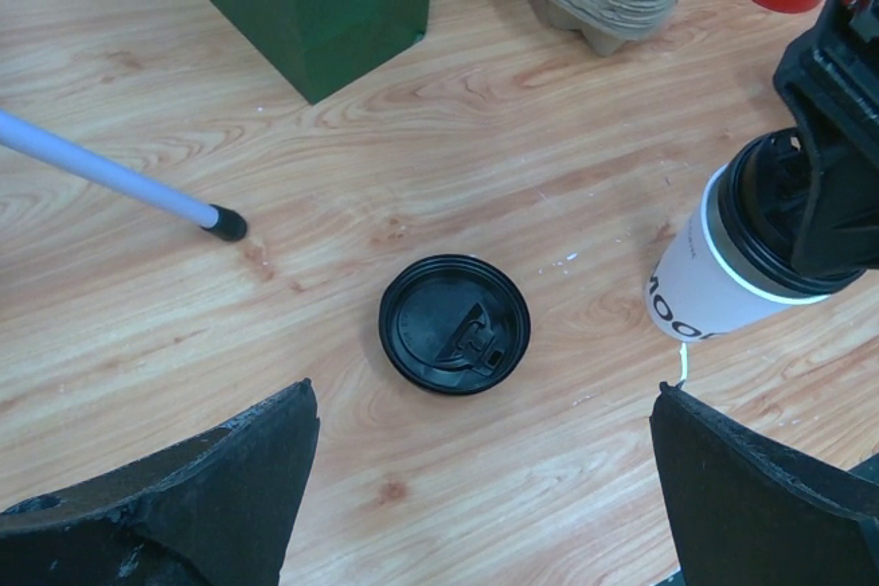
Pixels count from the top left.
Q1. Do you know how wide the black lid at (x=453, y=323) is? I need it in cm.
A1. 9.2 cm

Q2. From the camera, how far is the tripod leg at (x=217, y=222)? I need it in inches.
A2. 13.7 in

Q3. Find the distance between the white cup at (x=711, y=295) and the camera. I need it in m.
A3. 0.326 m

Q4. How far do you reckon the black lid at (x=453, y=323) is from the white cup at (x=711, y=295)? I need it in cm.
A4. 15.4 cm

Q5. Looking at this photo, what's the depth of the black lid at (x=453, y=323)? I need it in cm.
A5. 36.6 cm

